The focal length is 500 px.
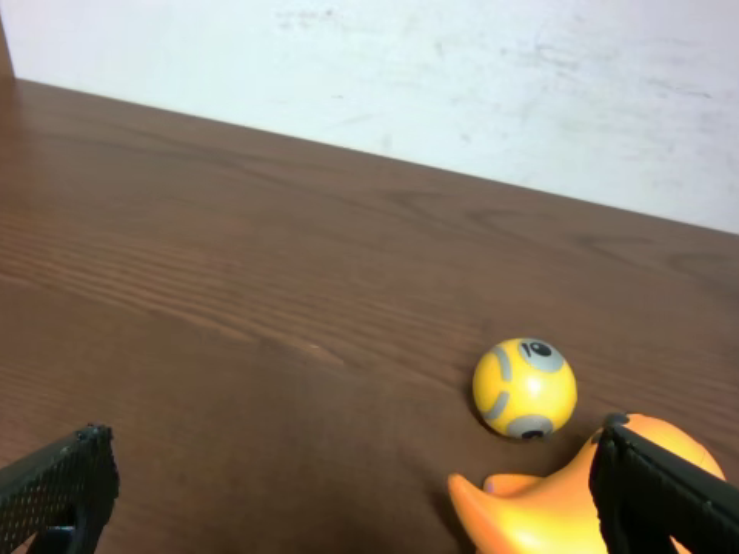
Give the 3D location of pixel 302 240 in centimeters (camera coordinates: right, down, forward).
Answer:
(-6.0, -3.2, 44.2)

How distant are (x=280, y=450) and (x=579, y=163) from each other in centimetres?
48.8

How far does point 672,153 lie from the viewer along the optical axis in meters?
0.567

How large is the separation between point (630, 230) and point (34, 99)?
731mm

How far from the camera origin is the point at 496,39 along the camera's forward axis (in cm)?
53.3

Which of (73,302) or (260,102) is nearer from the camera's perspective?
(73,302)

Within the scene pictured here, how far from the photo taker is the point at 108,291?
1.147ft

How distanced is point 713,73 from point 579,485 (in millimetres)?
493

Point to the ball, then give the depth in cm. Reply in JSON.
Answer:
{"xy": [525, 390], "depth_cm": 27.6}

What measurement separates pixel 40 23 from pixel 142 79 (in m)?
0.140

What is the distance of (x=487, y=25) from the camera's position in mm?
527

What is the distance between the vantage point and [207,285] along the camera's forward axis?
37.2 centimetres

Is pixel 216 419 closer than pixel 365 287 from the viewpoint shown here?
Yes

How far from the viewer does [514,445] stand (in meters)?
0.303

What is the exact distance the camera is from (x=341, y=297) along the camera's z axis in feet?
1.269

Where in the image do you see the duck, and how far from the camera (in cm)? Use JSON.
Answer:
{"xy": [575, 493], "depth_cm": 21.6}

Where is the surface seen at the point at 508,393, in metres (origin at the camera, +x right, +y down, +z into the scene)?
(0.076, 0.064, 0.279)

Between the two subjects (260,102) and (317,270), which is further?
(260,102)

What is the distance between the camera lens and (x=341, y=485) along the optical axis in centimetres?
26.2
